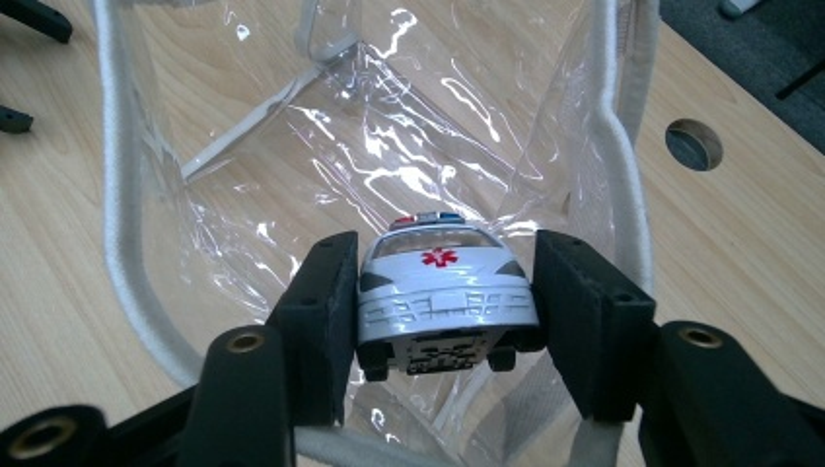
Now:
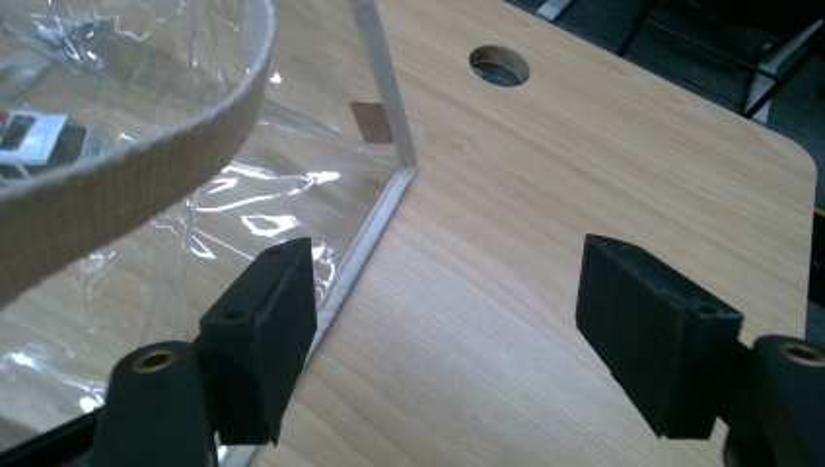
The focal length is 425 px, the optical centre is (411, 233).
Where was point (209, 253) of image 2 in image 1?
hidden
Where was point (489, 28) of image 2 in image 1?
[694, 98]
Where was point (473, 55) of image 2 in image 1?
[670, 126]
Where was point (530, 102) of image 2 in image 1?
[714, 191]
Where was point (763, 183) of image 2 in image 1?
out of view
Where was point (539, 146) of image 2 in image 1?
[710, 241]
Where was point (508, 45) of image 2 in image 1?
[709, 123]
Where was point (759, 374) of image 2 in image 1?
on the gripper
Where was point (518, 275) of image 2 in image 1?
hidden
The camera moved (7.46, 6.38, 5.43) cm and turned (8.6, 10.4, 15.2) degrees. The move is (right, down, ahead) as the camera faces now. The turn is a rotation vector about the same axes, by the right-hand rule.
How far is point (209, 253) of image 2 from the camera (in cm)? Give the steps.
Same point in image 1: hidden, so can't triangulate
Depth by eye ~ 22.0 cm
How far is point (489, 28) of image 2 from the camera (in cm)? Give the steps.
Same point in image 1: (694, 98)
Lens distortion: small
Without the rotation = (694, 98) rotated by (-8.6, -10.4, -15.2) degrees = (555, 123)
Shift in y = 123 - 28 = 95 px
Pixels from centre = 123 - 233 = -110 px
Depth = (focal length * move down - pixels from centre * move ahead) / shift = (425 * 6.38 - (-110) * 5.43) / 95 = (2711.5 - (-597.3)) / 95 = 3308.8 / 95 = 34.8 cm
